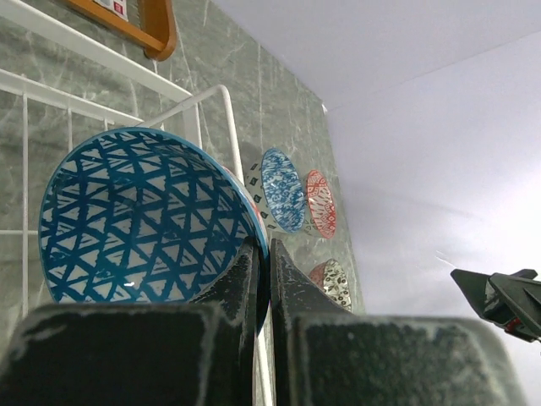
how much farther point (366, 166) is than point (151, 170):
28.3 inches
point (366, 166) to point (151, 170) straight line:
31.2 inches
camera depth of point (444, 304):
30.5 inches
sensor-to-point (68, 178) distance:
6.4 inches
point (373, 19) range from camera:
24.5 inches
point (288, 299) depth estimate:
3.3 inches
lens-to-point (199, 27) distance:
18.4 inches
